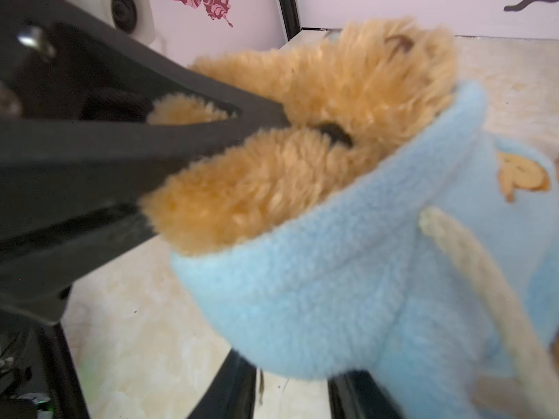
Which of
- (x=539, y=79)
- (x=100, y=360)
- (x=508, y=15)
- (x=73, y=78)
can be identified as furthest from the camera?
(x=508, y=15)

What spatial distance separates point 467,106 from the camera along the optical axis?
0.058m

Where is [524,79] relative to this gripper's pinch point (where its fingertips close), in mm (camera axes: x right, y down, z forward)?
(336, -214, 205)

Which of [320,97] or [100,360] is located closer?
[320,97]

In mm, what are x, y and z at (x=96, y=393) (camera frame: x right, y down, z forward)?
(-180, 171, 251)

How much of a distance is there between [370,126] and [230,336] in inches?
2.31

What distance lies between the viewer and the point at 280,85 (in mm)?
76

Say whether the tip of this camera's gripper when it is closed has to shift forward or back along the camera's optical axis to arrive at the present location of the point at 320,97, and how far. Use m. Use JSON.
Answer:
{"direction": "back", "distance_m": 0.029}

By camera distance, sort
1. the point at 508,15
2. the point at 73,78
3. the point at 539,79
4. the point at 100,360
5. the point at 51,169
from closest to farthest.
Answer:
1. the point at 51,169
2. the point at 73,78
3. the point at 100,360
4. the point at 539,79
5. the point at 508,15

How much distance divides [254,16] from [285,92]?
2.074ft

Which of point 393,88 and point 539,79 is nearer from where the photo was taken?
point 393,88

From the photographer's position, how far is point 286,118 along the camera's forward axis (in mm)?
74

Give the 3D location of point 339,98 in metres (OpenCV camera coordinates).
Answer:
(0.017, -0.029, 0.064)

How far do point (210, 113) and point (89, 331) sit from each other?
34.0 centimetres

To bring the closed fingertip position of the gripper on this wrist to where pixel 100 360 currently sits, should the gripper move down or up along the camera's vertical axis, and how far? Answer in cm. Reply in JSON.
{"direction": "down", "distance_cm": 10.5}

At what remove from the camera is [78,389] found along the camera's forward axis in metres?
0.258

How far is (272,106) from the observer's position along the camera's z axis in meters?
0.074

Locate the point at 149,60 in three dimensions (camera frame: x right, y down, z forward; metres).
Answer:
(-0.037, -0.040, 0.067)

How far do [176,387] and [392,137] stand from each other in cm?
27.4

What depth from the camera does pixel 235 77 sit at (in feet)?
0.262

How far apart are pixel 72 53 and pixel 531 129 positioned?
1.335 ft

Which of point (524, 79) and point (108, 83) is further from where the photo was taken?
point (524, 79)

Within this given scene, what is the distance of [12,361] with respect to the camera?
11.18 inches

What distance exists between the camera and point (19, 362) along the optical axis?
0.924ft

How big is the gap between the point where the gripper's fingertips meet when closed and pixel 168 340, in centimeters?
21.6

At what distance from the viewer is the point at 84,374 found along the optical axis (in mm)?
265

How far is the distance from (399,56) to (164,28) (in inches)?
21.33
